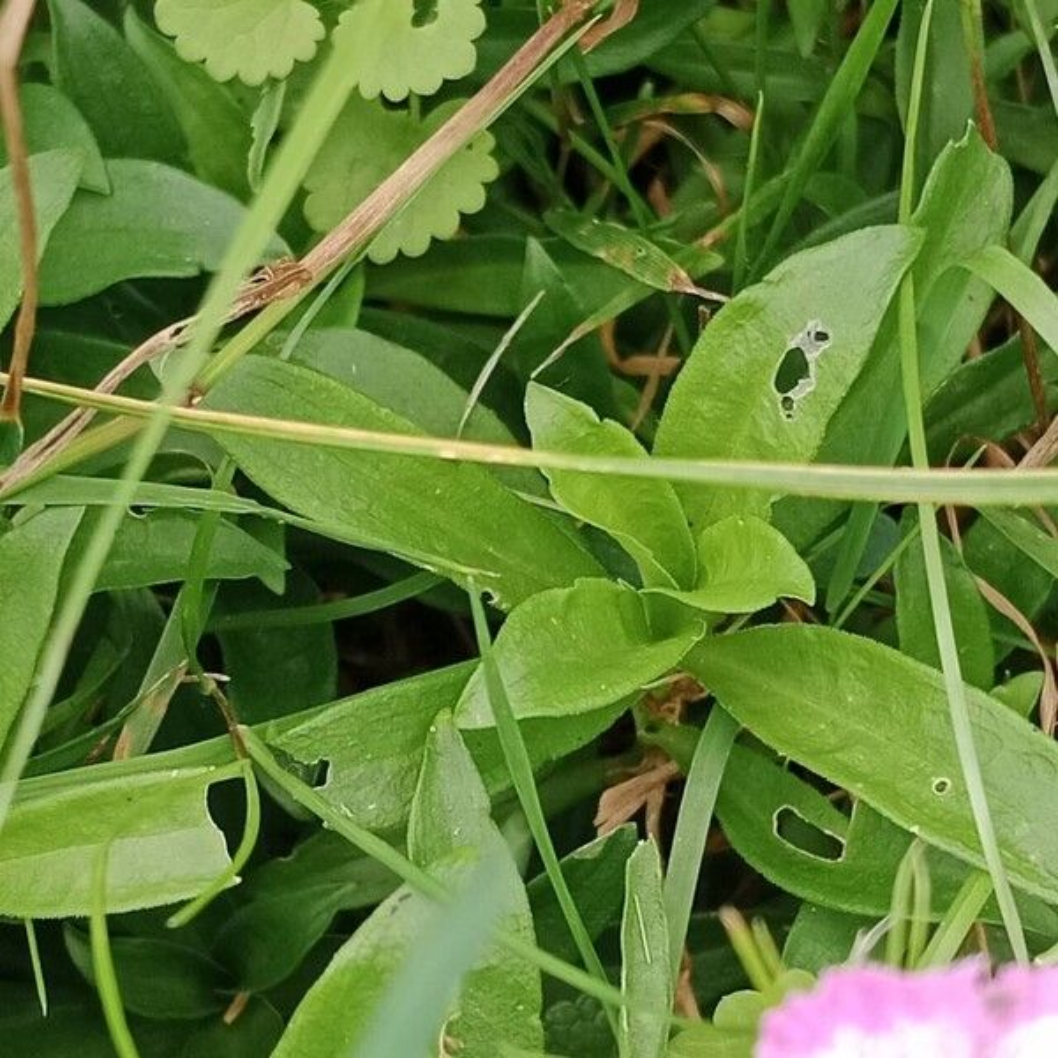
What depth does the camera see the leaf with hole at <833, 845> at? 28.9cm
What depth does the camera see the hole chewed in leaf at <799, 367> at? 28.6cm
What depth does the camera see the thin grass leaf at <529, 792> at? 25.8cm
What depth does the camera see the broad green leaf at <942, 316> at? 28.6cm
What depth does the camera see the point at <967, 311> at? 28.8cm
